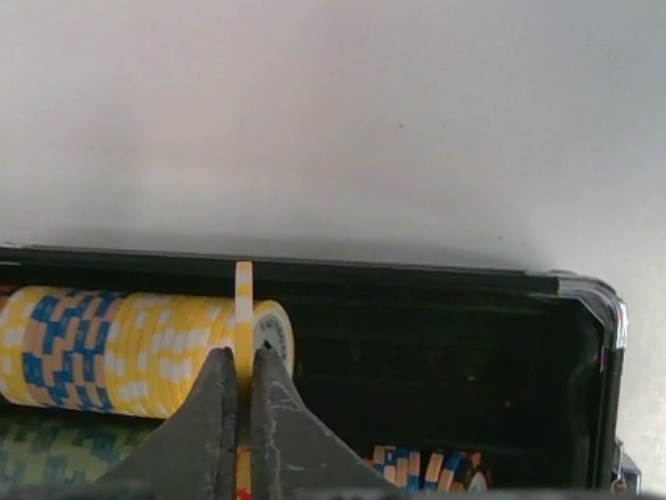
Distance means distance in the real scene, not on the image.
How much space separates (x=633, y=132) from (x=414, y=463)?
0.416ft

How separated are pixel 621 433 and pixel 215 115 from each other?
17.5 centimetres

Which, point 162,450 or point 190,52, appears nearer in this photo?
point 162,450

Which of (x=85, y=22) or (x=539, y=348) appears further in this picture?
(x=85, y=22)

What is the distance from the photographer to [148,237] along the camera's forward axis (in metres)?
0.238

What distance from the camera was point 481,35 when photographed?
23.0cm

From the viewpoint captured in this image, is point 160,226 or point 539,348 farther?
point 160,226

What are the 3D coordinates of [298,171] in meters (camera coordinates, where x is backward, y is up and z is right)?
(-0.235, 0.027, -0.013)

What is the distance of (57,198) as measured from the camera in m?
0.239

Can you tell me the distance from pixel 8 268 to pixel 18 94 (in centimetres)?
7.1

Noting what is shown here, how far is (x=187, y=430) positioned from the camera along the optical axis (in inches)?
3.66

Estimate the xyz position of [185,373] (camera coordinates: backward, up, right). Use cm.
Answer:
(-19.2, -3.6, -4.3)

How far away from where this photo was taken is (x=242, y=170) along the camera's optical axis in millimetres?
236

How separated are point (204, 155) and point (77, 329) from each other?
0.253 ft

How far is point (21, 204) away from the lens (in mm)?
240

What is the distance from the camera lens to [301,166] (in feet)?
0.770

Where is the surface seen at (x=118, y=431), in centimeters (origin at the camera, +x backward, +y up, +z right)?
(-20.6, -5.8, -6.9)

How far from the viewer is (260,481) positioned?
77mm

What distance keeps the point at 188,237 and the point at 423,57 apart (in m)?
0.101

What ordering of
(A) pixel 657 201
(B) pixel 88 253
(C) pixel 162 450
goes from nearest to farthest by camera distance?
1. (C) pixel 162 450
2. (B) pixel 88 253
3. (A) pixel 657 201

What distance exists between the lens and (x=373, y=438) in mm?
212

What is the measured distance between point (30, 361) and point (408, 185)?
135 mm

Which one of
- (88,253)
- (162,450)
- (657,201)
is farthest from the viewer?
(657,201)
